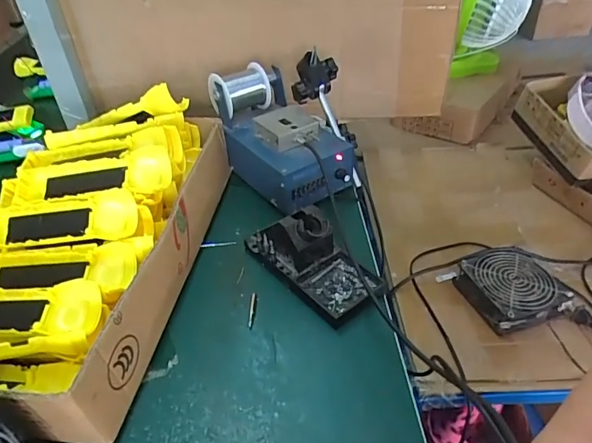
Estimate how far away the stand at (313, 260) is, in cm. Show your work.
Edges: (276, 222), (361, 308)
Real span ≈ 13.0 cm
Apparent span = √((361 - 276)² + (308 - 222)²) = 121 px
Focal length ≈ 460 px
Distance from the camera = focal length × real span / apparent span = 460 × 13.0 / 121 = 49.4 cm
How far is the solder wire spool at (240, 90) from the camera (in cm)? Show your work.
Edges: (210, 99), (269, 82)
Real span ≈ 8.8 cm
Apparent span = √((269 - 210)² + (99 - 82)²) = 61 px
Distance from the camera = focal length × real span / apparent span = 460 × 8.8 / 61 = 66.4 cm
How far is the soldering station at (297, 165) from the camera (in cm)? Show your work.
Edges: (229, 161), (355, 161)
Real span ≈ 17.0 cm
Apparent span = 355 - 229 = 126 px
Distance from the camera = focal length × real span / apparent span = 460 × 17.0 / 126 = 62.1 cm
